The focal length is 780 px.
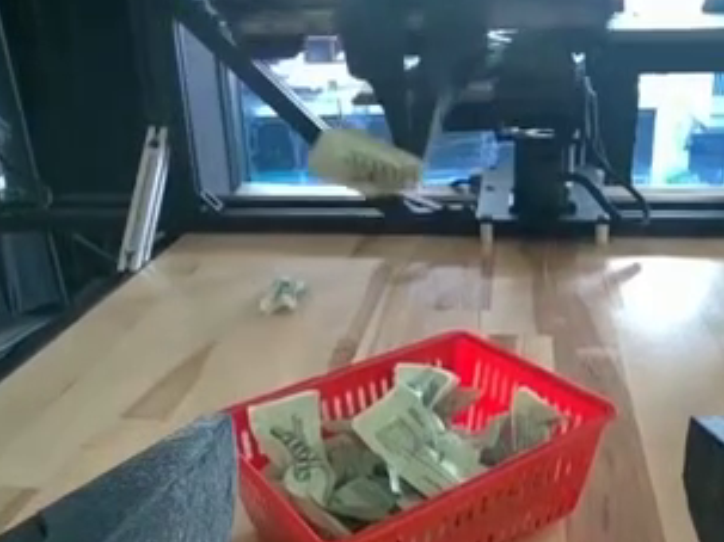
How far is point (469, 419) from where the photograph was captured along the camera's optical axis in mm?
411

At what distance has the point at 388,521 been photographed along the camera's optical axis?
0.939 ft

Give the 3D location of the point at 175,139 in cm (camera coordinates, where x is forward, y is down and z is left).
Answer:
(74.8, -12.2, 17.4)

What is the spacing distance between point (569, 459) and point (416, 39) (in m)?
0.20

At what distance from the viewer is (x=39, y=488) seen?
0.40m

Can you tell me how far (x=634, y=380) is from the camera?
470 millimetres

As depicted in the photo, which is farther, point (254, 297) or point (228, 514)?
point (254, 297)

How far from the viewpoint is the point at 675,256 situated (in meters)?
0.67

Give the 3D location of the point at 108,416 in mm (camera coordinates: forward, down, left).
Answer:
(461, 86, 148)

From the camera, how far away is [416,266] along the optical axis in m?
0.67

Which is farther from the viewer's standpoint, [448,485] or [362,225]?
[362,225]

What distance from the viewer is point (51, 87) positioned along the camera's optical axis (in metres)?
2.40

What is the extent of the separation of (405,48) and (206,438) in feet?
0.95

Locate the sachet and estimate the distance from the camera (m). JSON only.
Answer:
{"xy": [366, 163], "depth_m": 0.390}

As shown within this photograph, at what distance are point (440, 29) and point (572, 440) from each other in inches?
7.53

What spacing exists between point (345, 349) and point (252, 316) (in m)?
0.09

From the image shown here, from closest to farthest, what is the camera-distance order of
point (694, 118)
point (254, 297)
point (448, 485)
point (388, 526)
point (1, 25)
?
point (388, 526), point (448, 485), point (254, 297), point (1, 25), point (694, 118)

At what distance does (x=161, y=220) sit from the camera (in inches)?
30.38
